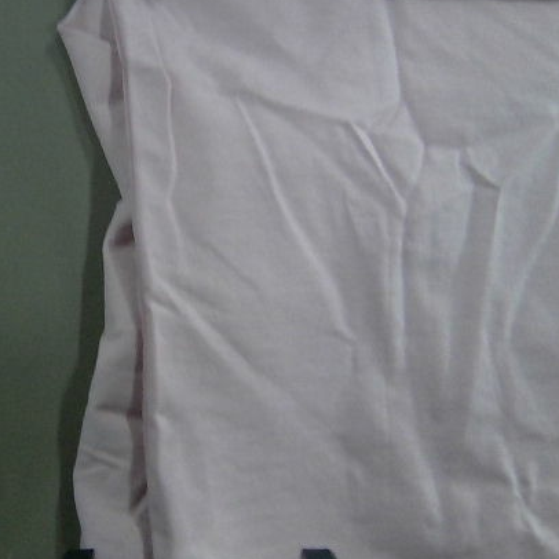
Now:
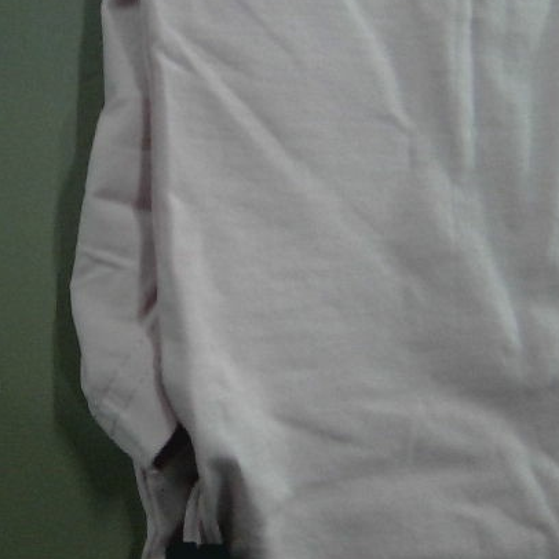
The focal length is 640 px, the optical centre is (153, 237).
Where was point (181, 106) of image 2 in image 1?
[169, 341]
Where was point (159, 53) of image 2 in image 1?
[150, 300]
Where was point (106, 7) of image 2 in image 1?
[107, 248]
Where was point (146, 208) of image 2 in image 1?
[137, 418]
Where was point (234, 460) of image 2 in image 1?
out of view
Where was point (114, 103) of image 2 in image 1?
[113, 333]
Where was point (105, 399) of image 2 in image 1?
out of view
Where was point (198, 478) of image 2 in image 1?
out of view
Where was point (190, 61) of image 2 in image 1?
[176, 304]
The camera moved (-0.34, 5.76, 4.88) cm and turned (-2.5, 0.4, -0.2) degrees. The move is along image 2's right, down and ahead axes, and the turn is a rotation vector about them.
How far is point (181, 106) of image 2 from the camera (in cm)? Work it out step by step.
In image 1: (169, 341)
Lens distortion: small
With the camera's turn undone = (169, 341) rotated by (2.5, -0.4, 0.2) degrees = (164, 313)
Disparity in y = 313 - 106 = 207 px
Pixels from centre = 313 - 237 = 76 px
Depth = (focal length * move down - pixels from centre * move ahead) / disparity = (640 * 5.76 - 76 * 4.88) / 207 = (3686.4 - 370.88) / 207 = 3315.52 / 207 = 16.0 cm
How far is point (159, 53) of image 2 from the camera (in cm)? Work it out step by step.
In image 1: (150, 300)
Lens distortion: small
With the camera's turn undone = (150, 300) rotated by (2.5, -0.4, 0.2) degrees = (145, 272)
Disparity in y = 272 - 53 = 219 px
Pixels from centre = 272 - 237 = 35 px
Depth = (focal length * move down - pixels from centre * move ahead) / disparity = (640 * 5.76 - 35 * 4.88) / 219 = (3686.4 - 170.8) / 219 = 3515.6 / 219 = 16.1 cm
